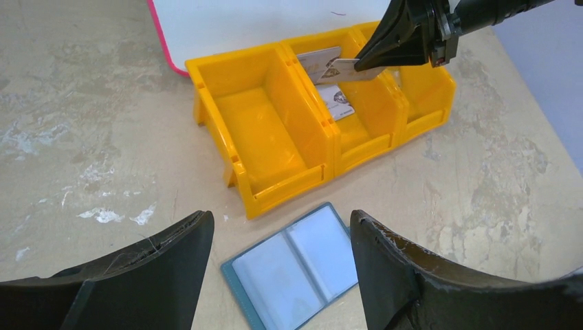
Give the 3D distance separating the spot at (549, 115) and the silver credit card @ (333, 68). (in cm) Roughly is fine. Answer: 57 cm
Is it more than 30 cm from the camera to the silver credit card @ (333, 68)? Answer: yep
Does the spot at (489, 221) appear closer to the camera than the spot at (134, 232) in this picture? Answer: nope
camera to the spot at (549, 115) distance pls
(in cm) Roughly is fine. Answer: 63 cm
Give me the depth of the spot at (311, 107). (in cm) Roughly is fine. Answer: 34 cm
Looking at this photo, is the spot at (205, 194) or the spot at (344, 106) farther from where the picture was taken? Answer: the spot at (344, 106)
